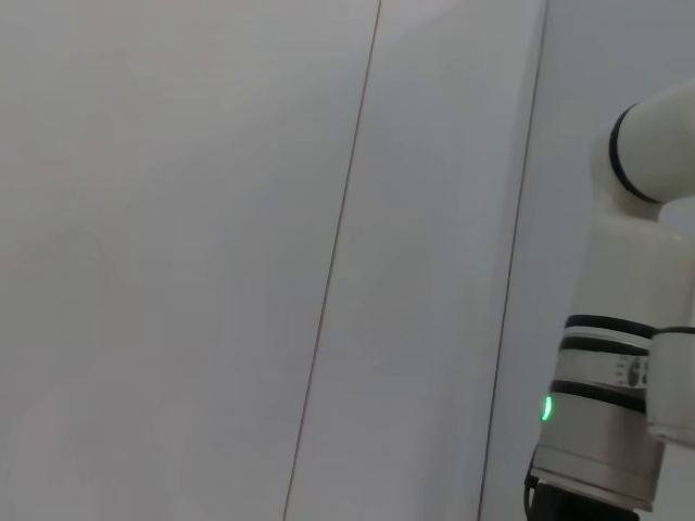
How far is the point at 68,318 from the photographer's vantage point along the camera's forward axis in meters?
0.538

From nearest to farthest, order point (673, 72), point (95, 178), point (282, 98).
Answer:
point (95, 178)
point (282, 98)
point (673, 72)

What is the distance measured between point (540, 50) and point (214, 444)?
0.797 meters

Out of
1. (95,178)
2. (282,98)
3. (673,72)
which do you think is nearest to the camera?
(95,178)

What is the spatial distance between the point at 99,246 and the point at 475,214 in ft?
1.804

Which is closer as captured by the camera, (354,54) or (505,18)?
(354,54)

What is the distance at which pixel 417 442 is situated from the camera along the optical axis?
843 mm

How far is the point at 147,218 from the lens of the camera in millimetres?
584

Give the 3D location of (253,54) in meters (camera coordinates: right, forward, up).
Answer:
(-0.087, 0.667, 0.210)

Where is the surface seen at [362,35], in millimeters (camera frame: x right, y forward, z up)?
(26, 777, 267)

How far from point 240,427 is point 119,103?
0.322 metres

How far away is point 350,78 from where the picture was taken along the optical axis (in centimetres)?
76.2

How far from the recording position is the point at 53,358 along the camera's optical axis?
0.531 m

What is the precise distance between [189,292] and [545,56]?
729mm

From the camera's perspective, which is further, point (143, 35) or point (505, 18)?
point (505, 18)

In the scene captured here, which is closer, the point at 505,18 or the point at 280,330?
the point at 280,330

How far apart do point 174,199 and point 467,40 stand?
20.64 inches

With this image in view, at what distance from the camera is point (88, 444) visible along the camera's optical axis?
551 millimetres

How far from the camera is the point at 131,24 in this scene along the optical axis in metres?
0.575

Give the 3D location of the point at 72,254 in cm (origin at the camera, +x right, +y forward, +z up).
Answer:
(-21.7, 53.9, 0.7)

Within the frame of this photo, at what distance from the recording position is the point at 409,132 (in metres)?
0.837

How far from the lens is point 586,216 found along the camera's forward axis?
37.11 inches

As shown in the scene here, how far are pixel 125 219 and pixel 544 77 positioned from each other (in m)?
0.737
